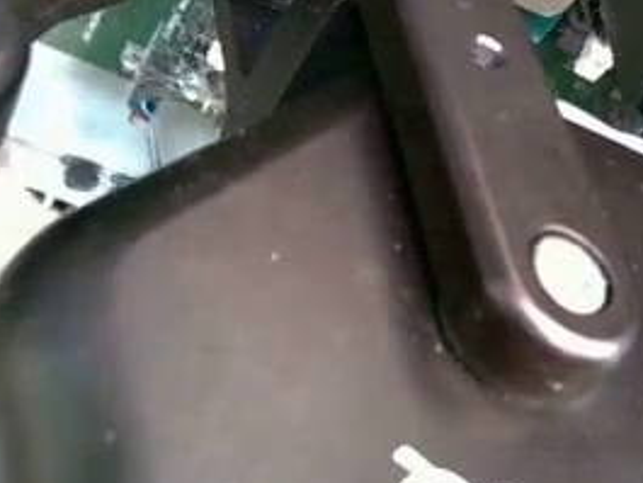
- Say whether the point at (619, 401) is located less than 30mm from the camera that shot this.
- No
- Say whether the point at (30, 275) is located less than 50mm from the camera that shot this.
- No
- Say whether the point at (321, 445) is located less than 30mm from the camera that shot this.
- No
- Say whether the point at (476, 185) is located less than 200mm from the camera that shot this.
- Yes
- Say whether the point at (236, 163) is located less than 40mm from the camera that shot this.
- No
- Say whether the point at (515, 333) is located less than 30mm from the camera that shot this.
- No
